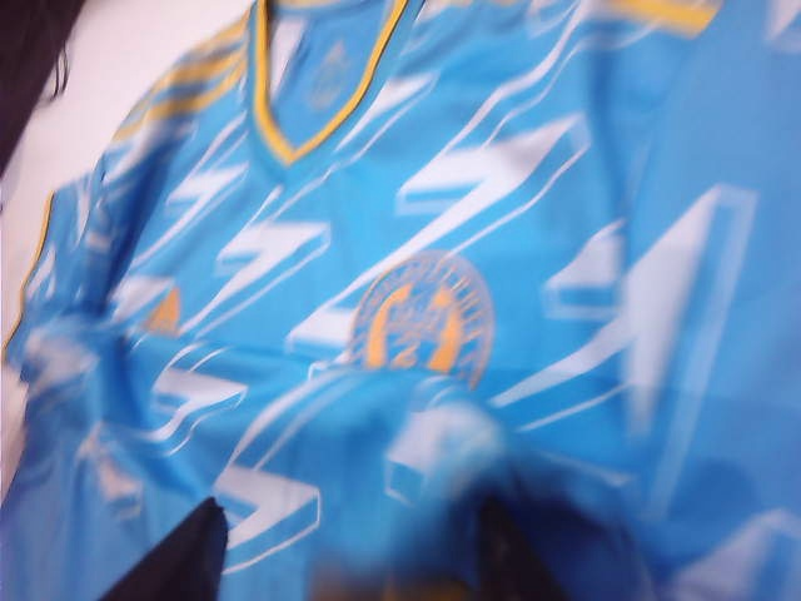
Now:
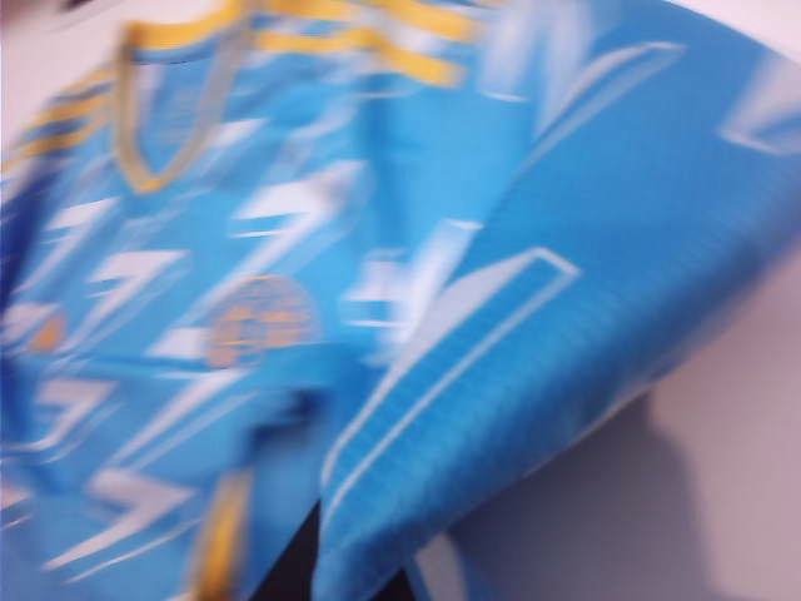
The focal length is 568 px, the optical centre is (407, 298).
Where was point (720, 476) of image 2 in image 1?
out of view
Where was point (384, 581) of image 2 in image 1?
on the gripper
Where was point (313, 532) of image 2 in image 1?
on the gripper
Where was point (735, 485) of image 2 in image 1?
out of view
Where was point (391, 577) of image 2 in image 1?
on the gripper
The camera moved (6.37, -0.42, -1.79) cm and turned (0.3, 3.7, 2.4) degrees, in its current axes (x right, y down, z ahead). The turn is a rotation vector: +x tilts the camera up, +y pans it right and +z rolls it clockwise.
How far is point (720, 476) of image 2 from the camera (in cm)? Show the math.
Same point in image 1: out of view, so can't triangulate
Depth by eye: about 15.3 cm
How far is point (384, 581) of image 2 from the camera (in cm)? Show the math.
Same point in image 1: it moves with the camera, so can't triangulate
Depth by eye: about 7.7 cm
